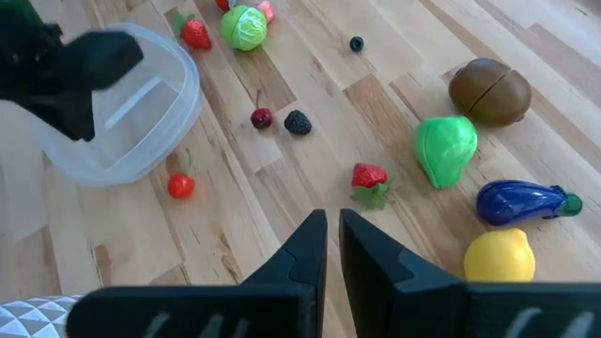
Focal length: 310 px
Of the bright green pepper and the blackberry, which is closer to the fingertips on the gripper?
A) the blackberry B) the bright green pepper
B
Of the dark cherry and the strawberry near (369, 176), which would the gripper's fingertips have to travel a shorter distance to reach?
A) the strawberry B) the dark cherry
A
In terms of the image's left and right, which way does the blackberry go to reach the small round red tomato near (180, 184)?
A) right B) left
B
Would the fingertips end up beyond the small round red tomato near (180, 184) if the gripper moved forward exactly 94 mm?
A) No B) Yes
A
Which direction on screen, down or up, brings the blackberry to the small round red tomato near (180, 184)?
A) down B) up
A
